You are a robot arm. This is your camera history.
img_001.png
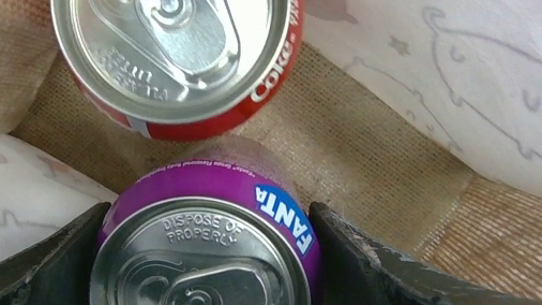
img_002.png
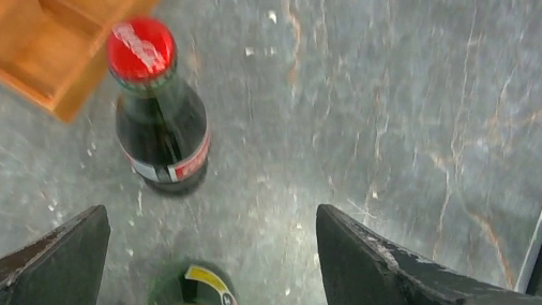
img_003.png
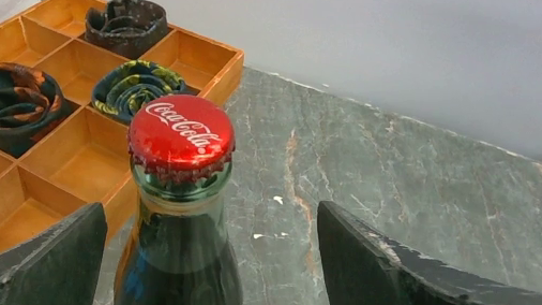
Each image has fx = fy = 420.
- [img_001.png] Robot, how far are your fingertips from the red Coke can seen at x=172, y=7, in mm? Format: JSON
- {"result_mm": 77}
